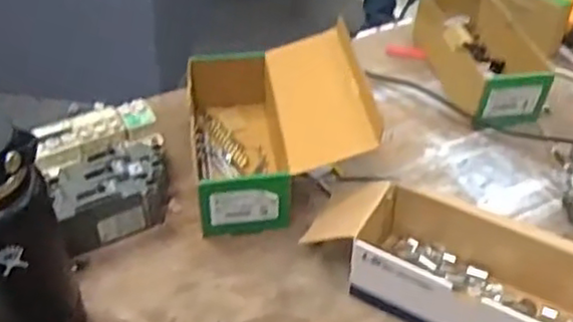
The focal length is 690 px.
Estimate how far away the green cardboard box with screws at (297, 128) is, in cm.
81.6
